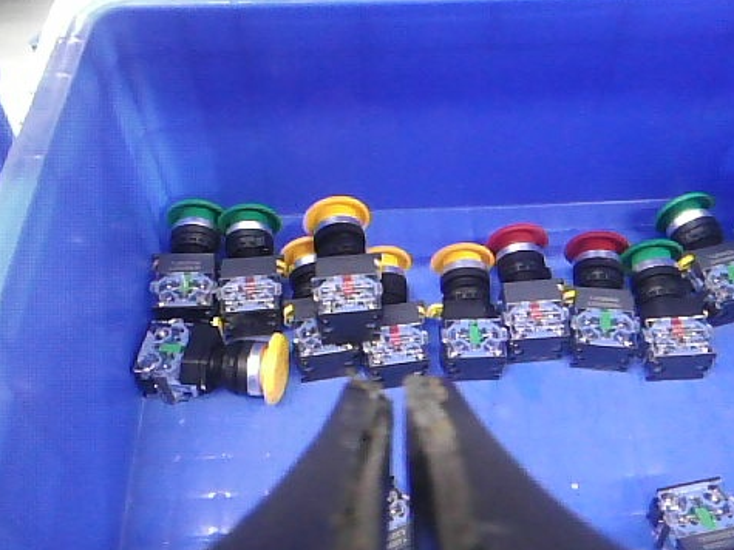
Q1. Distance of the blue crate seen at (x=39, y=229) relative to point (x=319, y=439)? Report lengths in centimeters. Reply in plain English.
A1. Approximately 24.7 centimetres.

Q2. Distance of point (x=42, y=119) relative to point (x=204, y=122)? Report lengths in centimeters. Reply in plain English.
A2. Approximately 12.0 centimetres.

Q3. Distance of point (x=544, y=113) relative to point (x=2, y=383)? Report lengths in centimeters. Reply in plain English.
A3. Approximately 31.5 centimetres.

